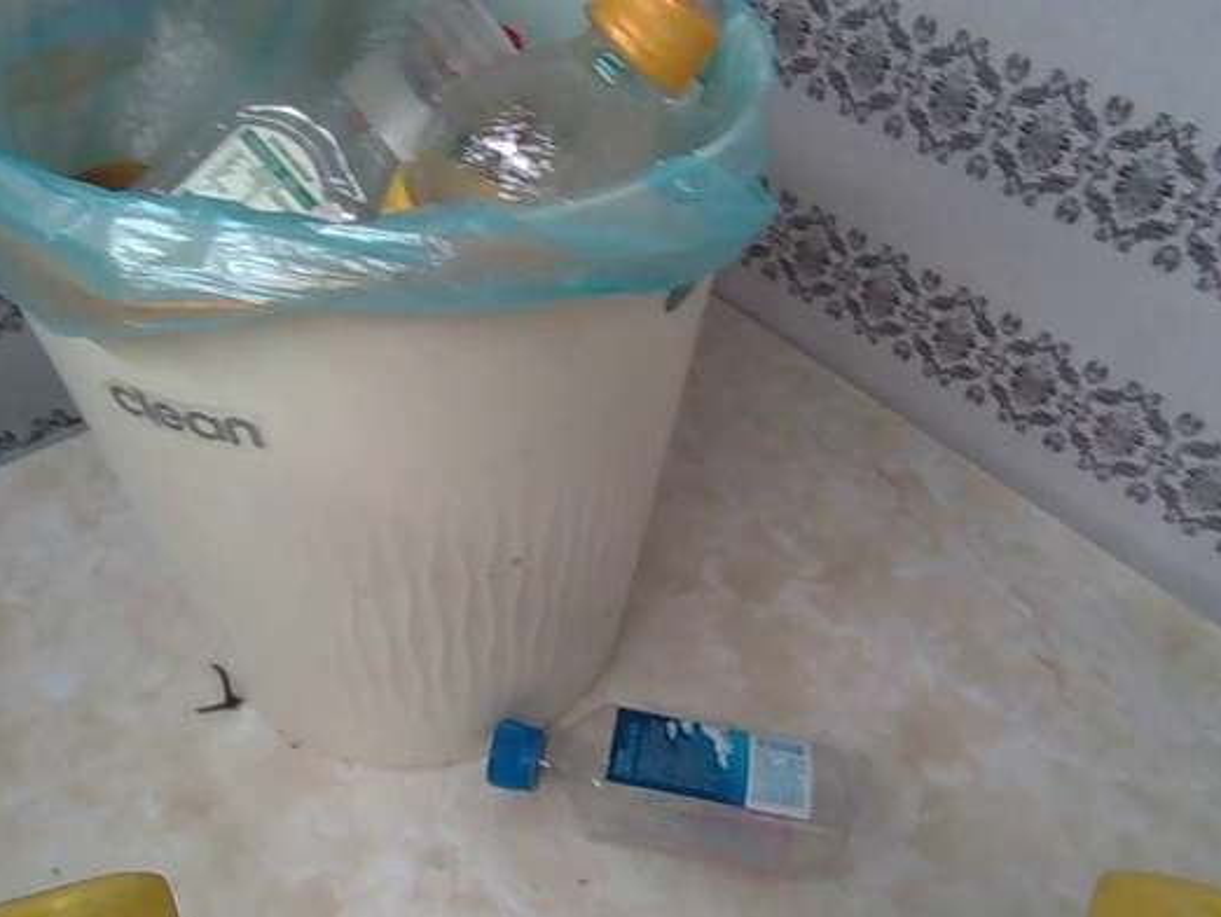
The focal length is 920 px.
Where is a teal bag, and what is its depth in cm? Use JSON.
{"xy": [17, 94], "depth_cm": 29.5}
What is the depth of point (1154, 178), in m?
0.479
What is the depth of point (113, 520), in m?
0.527
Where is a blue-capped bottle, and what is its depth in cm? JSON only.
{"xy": [693, 789], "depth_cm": 39.4}
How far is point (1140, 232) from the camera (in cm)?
49.7
